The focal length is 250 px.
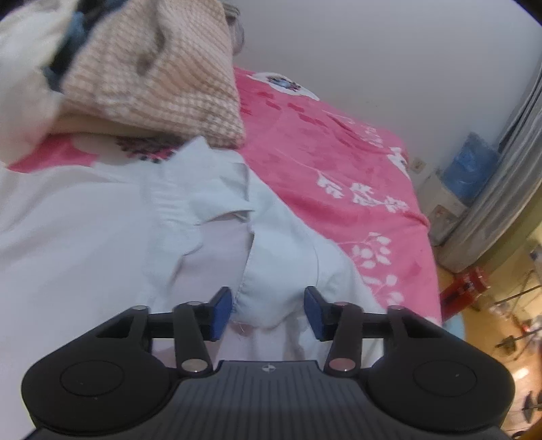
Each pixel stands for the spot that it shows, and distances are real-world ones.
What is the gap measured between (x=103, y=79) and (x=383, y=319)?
1.011 feet

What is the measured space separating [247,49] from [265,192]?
4.468 ft

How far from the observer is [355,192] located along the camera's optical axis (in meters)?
0.338

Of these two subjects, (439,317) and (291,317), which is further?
(439,317)

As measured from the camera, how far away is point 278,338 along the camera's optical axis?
0.493ft

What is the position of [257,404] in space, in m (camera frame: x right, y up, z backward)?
(-0.002, -0.036, -0.044)

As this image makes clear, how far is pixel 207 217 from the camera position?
0.208m

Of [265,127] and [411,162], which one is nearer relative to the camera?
[265,127]

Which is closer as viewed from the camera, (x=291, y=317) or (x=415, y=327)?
(x=415, y=327)

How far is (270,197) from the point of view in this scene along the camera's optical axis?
0.237m

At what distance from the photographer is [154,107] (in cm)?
23.2

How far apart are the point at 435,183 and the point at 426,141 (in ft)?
0.854

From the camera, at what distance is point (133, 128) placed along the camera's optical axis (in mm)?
248

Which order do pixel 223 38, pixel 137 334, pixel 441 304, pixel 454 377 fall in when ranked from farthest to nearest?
pixel 441 304, pixel 223 38, pixel 137 334, pixel 454 377

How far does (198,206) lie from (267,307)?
0.367 ft

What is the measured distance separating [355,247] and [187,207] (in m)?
0.170

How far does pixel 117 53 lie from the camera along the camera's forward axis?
19.4 centimetres

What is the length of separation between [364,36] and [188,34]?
1.245 metres

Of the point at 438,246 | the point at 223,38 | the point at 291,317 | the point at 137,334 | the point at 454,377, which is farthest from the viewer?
the point at 438,246

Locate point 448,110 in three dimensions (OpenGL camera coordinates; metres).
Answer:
(1.029, 0.694, -1.043)

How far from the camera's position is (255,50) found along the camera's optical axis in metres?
1.158

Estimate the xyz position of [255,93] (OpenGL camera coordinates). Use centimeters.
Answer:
(-3.3, 34.3, -55.8)

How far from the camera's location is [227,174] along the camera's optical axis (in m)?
0.260
